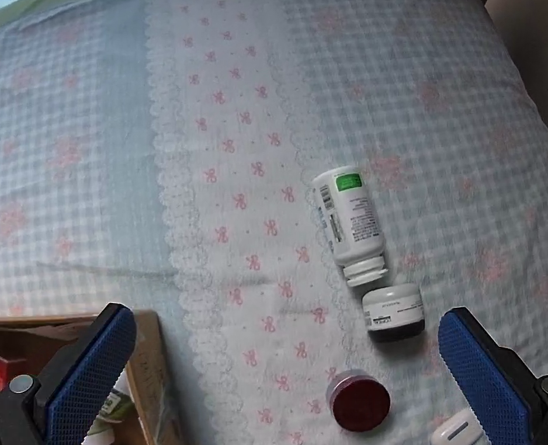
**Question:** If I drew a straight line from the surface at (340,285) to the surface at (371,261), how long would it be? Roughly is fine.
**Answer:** They're about 5 centimetres apart.

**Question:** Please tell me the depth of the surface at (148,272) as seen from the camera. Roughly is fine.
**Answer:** 33 centimetres or so.

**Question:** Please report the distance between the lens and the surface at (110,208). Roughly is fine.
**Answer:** 34 centimetres.

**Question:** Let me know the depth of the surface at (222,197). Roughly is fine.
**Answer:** It's roughly 35 centimetres from the lens.

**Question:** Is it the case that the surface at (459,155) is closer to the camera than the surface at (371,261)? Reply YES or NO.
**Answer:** NO.

